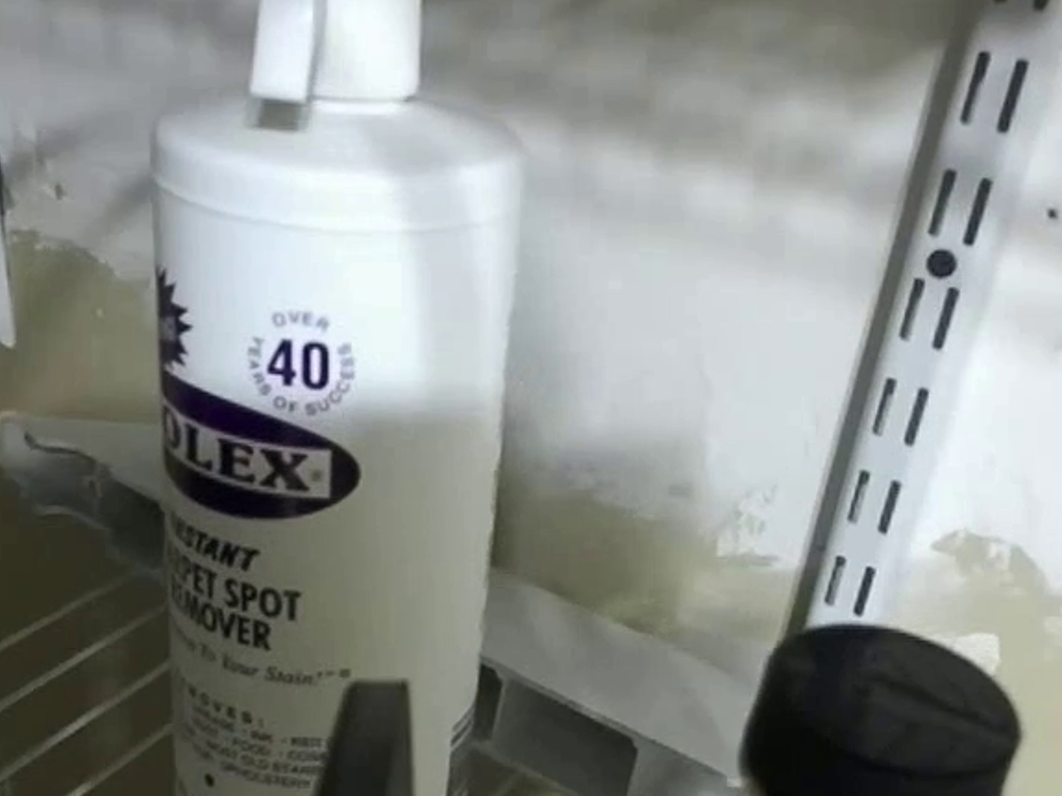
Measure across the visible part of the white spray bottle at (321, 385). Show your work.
Physical span ≈ 7.4 cm
Edges: (163, 385), (502, 385)
Span in the image = 502 − 163 = 339 px
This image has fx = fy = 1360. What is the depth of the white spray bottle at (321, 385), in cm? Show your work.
Depth = focal length × physical span ÷ span in the image = 1360 × 7.4 ÷ 339 = 29.7 cm
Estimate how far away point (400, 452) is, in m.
0.295
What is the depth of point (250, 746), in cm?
32.8
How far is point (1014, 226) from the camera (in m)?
0.396
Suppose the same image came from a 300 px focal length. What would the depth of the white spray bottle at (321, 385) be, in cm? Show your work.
Depth = focal length × physical span ÷ span in the image = 300 × 7.4 ÷ 339 = 6.5 cm
